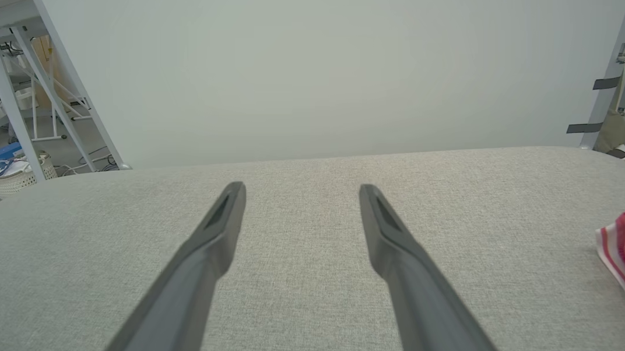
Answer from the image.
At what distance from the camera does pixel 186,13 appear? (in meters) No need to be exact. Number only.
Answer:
0.56
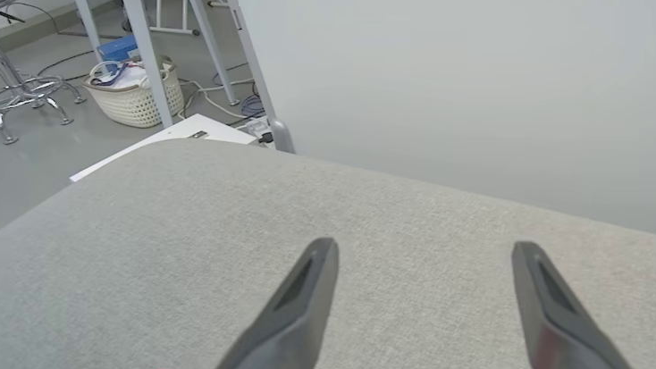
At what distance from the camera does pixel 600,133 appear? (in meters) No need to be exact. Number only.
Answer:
0.53
